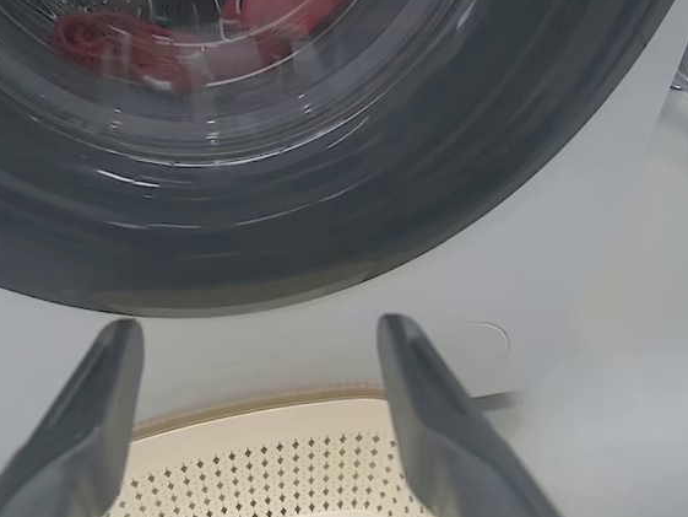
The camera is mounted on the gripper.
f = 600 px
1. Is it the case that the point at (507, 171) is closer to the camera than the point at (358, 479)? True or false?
true
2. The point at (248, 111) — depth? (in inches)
Around 12.7 inches.
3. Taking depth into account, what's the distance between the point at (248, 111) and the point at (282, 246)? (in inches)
I get 3.0 inches.
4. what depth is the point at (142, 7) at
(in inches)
Depth: 13.4 inches.
